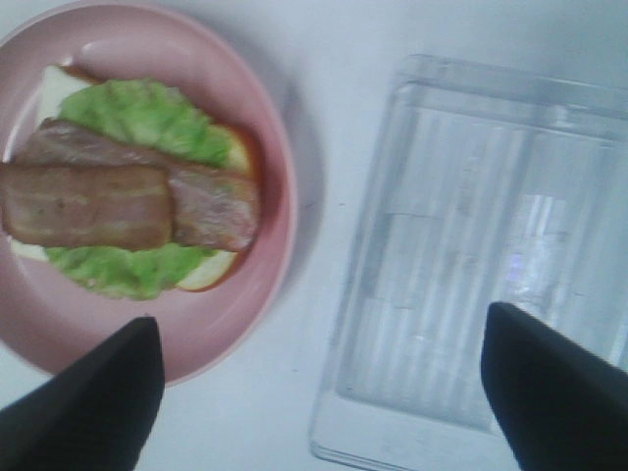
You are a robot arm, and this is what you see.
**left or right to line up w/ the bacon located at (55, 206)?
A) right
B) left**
B

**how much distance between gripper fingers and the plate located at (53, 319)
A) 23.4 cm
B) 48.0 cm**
A

